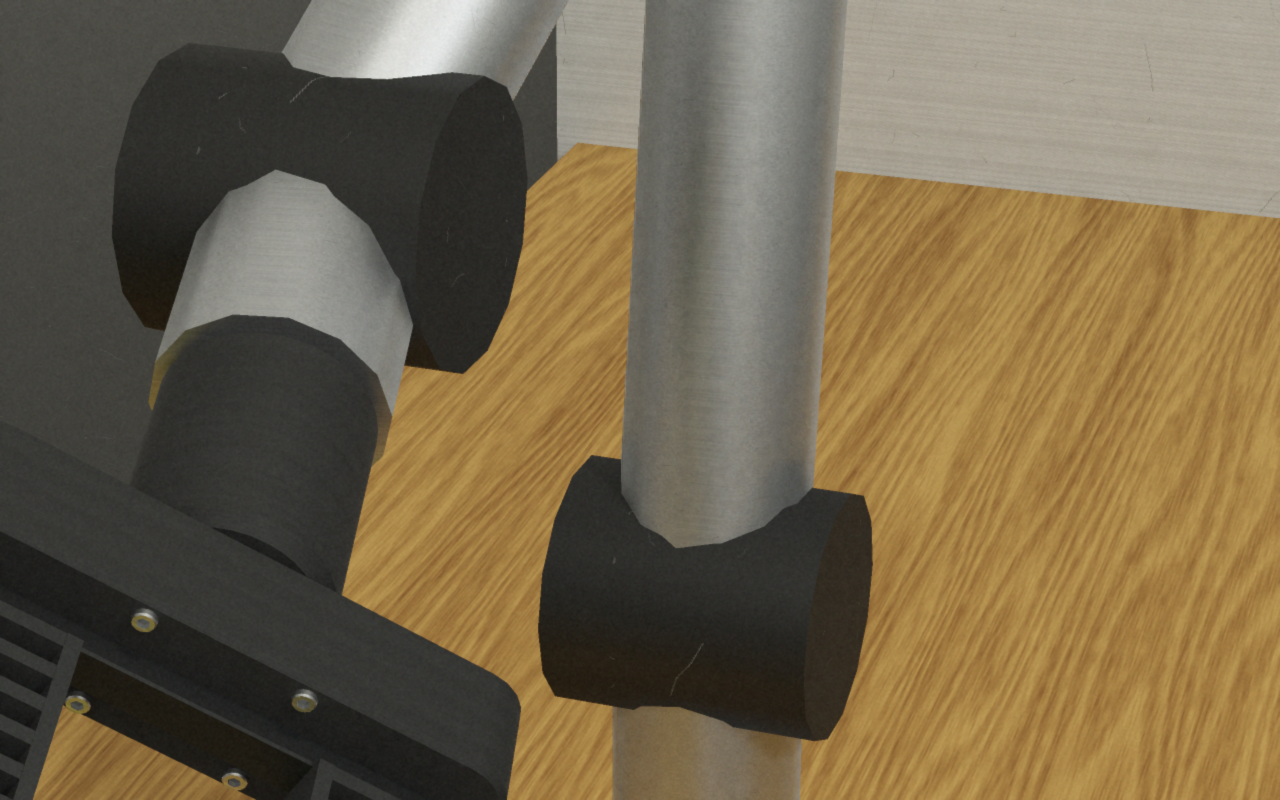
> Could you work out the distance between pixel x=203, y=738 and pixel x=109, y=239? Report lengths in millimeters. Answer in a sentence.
The actual distance between pixel x=203, y=738 and pixel x=109, y=239 is close to 3071 mm.
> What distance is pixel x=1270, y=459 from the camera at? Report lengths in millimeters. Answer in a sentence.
The range from the camera to pixel x=1270, y=459 is 1367 mm.
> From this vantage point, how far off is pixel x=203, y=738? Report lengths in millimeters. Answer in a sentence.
From the viewpoint of this photo, pixel x=203, y=738 is 591 mm away.
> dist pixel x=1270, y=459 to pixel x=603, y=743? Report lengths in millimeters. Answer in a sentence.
Pixel x=1270, y=459 and pixel x=603, y=743 sit about 380 mm from each other.
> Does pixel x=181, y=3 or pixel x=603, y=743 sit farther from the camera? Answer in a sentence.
Of pixel x=181, y=3 and pixel x=603, y=743, the more remote from the camera is pixel x=181, y=3.
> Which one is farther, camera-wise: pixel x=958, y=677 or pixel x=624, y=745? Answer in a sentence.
Of pixel x=958, y=677 and pixel x=624, y=745, the more remote from the camera is pixel x=958, y=677.
